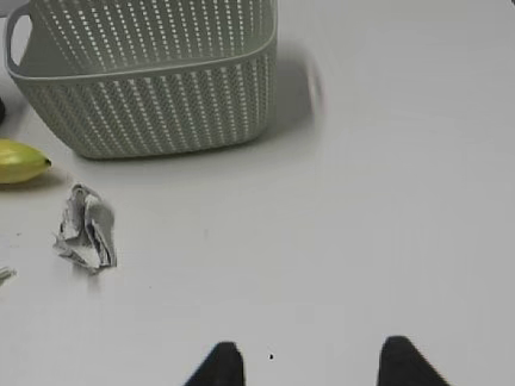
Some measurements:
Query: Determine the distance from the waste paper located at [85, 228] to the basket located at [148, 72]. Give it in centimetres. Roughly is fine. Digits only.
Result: 12
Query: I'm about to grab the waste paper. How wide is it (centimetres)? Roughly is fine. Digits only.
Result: 4
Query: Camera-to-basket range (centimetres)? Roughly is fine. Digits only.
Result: 42
